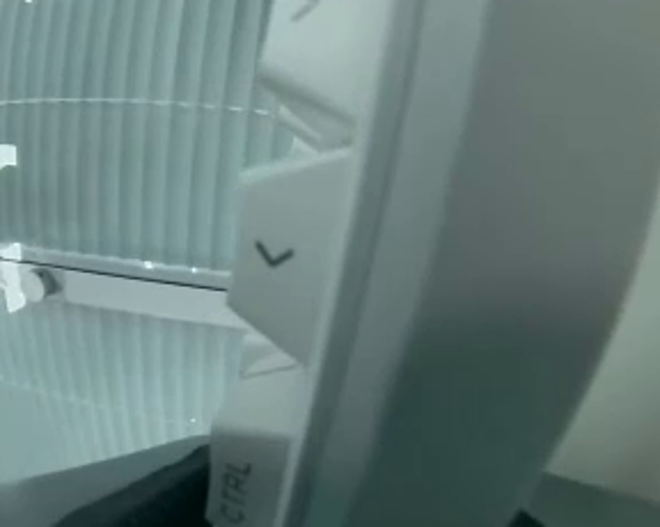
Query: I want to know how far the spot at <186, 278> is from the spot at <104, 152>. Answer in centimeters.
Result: ~13.1 cm
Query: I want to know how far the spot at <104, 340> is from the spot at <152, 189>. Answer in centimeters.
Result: ~16.5 cm
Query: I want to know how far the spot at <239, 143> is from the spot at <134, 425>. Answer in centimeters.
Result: ~32.8 cm
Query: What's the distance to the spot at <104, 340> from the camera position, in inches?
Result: ~12.0 in
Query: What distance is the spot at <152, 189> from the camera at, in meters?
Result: ~0.268 m
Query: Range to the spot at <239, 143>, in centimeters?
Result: ~26.4 cm
